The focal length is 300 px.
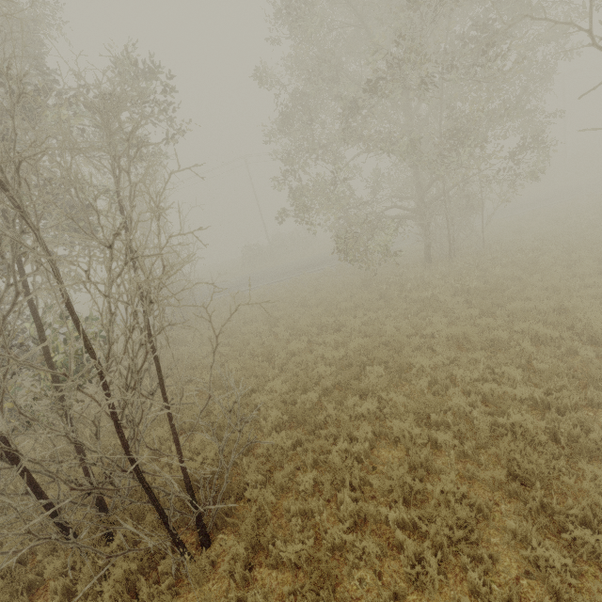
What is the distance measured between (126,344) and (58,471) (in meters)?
2.16

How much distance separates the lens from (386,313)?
11.8 metres

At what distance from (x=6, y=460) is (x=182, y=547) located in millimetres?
2953

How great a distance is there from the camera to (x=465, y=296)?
1138cm

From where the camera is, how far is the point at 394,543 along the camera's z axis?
4.27 meters

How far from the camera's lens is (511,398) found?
6113 millimetres

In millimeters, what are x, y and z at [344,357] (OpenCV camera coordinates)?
(1323, 1721, 9102)

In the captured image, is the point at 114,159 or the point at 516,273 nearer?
the point at 114,159

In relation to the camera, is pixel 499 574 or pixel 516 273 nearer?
pixel 499 574

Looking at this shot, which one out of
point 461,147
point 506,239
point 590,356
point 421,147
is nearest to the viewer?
point 590,356

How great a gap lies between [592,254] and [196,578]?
50.7ft

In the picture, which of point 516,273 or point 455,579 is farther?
point 516,273

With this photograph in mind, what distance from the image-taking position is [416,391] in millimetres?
6934

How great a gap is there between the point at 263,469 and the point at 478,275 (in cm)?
1183

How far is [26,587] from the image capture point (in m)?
4.99

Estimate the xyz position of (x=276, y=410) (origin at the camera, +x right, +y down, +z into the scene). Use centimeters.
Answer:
(-59, 261, 716)

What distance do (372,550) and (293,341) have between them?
7.04 m

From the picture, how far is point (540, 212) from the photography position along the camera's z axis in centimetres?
2192

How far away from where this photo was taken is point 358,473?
5.25 m

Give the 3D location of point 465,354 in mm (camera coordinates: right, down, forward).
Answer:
(4211, 1364, 7723)

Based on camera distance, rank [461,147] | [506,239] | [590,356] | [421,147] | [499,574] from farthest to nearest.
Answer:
[506,239], [421,147], [461,147], [590,356], [499,574]

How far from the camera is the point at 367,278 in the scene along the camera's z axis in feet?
53.5

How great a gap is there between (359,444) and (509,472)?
2.38m
